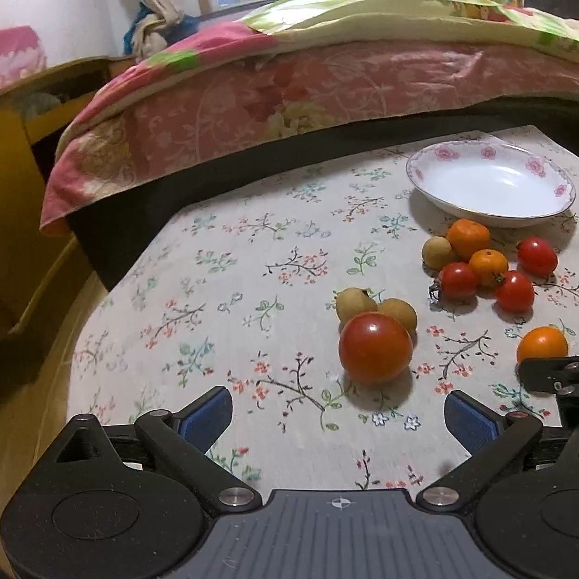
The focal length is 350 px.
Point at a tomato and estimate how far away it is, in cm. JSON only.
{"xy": [376, 348], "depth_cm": 18.1}
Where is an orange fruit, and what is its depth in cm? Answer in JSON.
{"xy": [469, 237], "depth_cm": 25.0}
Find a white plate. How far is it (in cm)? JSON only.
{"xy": [492, 183], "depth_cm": 33.7}
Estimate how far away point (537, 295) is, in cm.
23.1
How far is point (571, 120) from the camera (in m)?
0.431
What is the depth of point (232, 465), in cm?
17.4
